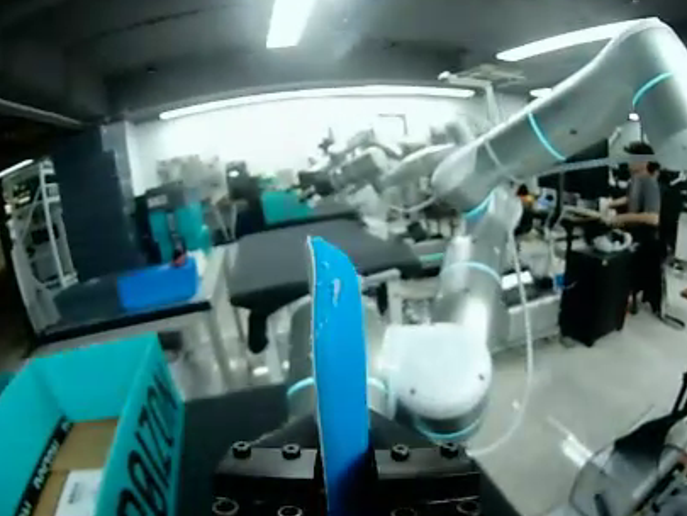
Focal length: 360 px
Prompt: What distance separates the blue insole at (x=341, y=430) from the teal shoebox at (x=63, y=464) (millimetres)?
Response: about 621 millimetres

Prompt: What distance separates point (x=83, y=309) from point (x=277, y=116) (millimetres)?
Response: about 4602 millimetres

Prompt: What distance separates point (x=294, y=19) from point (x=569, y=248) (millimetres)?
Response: about 2556 millimetres

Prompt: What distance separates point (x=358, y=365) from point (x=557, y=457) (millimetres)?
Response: about 1466 millimetres

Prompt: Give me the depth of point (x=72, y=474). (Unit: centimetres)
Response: about 36.7 centimetres

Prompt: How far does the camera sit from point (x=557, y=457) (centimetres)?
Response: about 105.6 centimetres

